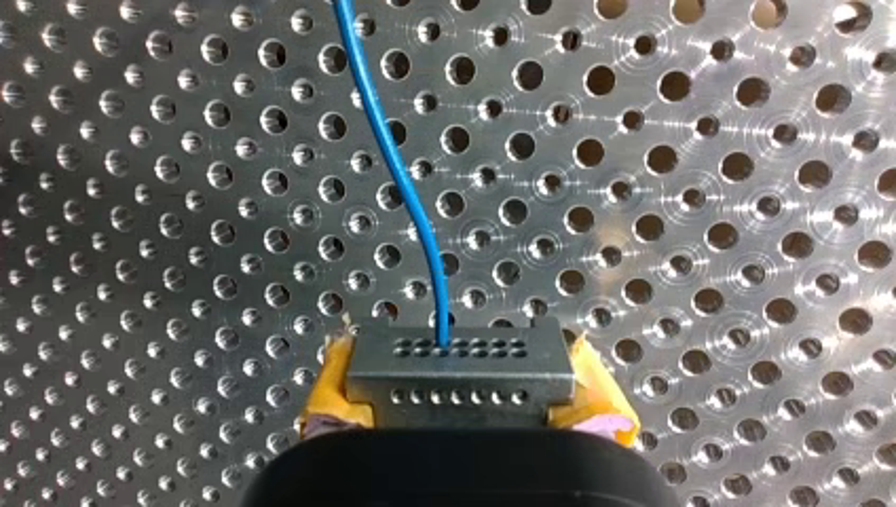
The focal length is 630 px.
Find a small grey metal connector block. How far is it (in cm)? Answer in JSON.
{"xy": [487, 383], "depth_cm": 11.5}
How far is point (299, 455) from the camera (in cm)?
8.3
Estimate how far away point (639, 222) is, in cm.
19.0
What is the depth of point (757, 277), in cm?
18.6
